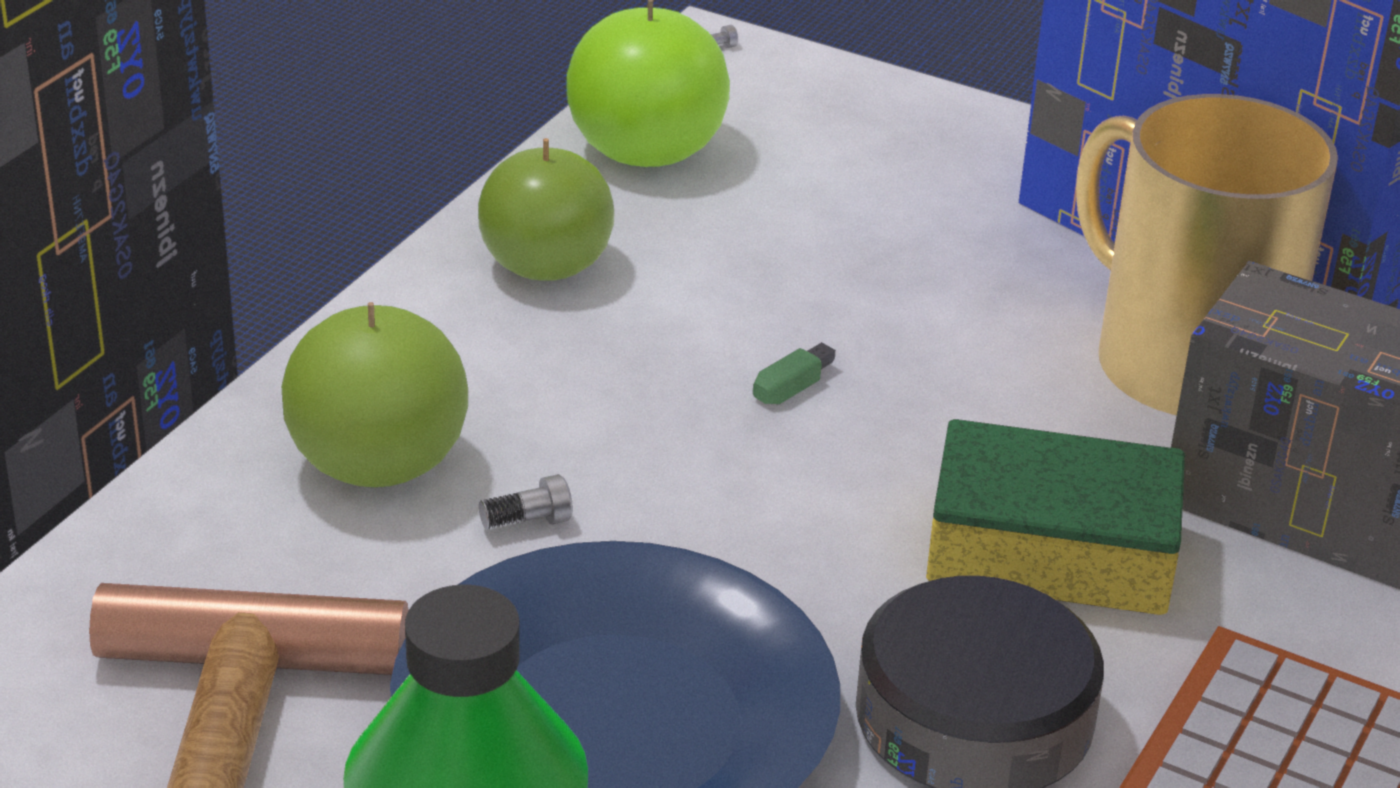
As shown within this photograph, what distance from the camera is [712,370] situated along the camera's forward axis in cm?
107.9

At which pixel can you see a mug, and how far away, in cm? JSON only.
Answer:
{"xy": [1196, 225], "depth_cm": 101.2}

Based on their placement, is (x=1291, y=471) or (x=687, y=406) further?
(x=687, y=406)

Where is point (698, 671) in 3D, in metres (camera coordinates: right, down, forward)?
(-0.001, 0.100, 0.922)

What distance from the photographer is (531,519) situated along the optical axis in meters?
0.986

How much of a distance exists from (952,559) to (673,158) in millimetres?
305

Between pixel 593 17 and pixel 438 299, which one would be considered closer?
pixel 438 299

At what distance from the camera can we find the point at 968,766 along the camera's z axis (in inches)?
34.18

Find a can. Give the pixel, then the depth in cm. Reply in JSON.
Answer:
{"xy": [978, 684], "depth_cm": 87.7}

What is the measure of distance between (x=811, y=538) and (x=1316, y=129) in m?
0.271

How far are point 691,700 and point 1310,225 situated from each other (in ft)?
1.059

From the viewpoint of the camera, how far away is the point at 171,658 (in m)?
0.912

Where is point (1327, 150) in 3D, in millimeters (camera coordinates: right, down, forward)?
(254, -98, 1034)

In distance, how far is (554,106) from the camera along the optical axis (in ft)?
10.009

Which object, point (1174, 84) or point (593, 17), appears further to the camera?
point (593, 17)

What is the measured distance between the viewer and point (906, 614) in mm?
905

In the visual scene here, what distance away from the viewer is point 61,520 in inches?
61.73

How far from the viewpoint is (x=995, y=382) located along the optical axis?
1080 mm

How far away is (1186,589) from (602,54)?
0.380 meters
